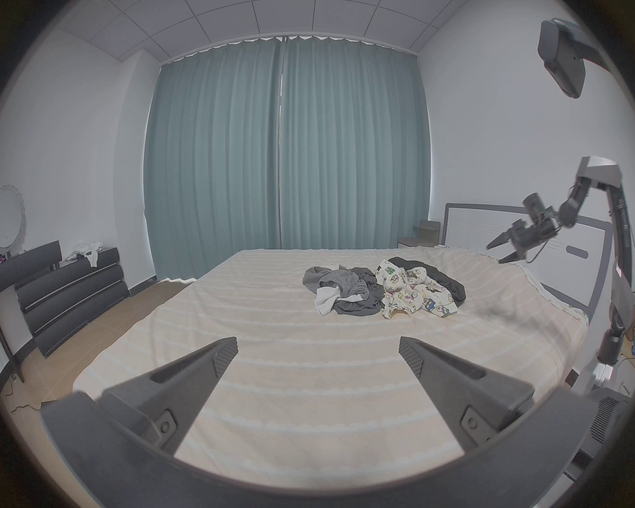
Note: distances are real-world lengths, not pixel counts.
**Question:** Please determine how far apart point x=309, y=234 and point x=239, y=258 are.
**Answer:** approx. 72.6 centimeters

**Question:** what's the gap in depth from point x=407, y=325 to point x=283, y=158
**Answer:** approx. 102.7 centimeters

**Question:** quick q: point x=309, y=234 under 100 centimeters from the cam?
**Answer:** nope

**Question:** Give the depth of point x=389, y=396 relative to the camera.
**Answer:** approx. 26.7 centimeters

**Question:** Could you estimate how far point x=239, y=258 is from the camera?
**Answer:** approx. 125.4 centimeters

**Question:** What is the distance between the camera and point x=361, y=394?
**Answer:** approx. 27.8 centimeters

